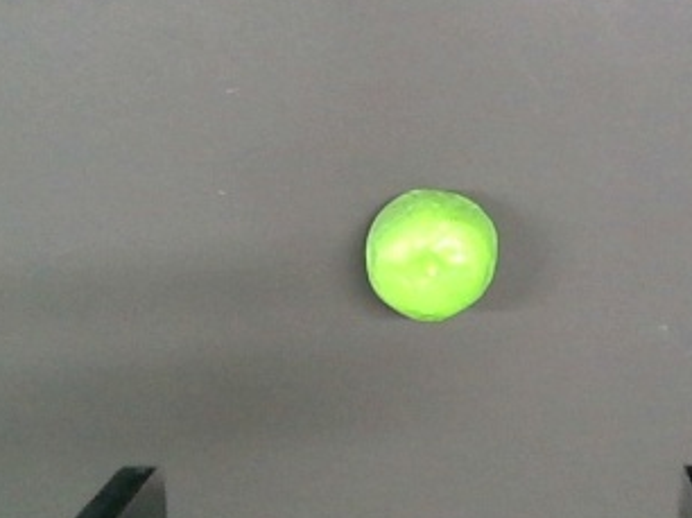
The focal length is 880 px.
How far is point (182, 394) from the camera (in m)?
0.566
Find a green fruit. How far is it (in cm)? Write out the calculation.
Location: (428, 243)
Opposite edges: (367, 255), (496, 255)
Size in the image = 496 - 367 = 129 px
Physical size ≈ 7.3 cm
Distance = focal length × physical size / size in the image = 880 × 7.3 / 129 = 49.8 cm
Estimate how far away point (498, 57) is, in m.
0.536
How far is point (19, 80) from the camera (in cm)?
53.0
